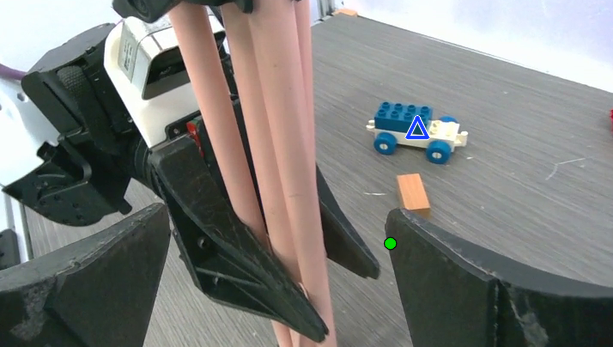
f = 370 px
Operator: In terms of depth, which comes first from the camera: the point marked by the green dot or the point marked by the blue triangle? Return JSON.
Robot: {"value": "point marked by the green dot"}
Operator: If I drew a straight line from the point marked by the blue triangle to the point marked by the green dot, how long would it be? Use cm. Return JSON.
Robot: {"value_cm": 32.7}
